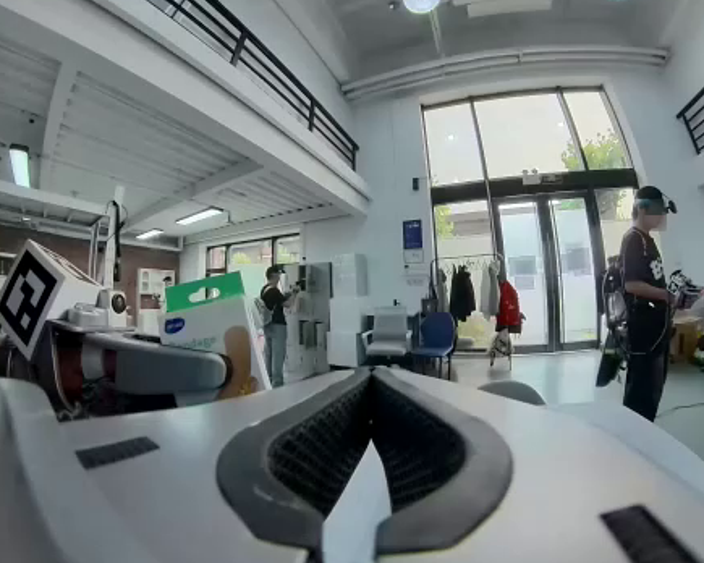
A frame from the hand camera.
[INFO] the spot at column 526, row 136 depth estimate: 3.1 m
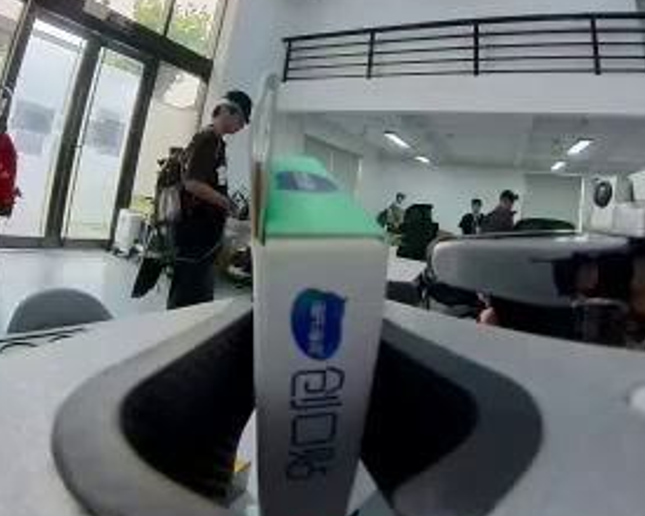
[INFO] the spot at column 125, row 106 depth estimate: 3.6 m
